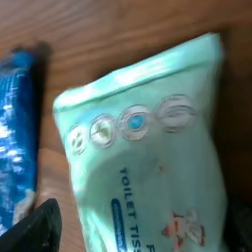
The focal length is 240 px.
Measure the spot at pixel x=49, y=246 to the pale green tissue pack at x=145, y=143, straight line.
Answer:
5.0 cm
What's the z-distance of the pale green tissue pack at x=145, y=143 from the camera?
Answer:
8.5 cm
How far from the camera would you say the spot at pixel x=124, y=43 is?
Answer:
12.5 cm
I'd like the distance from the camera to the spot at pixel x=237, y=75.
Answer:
9.0 cm
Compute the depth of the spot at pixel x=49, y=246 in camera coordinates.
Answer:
8.6 cm
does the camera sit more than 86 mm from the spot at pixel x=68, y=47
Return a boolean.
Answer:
True
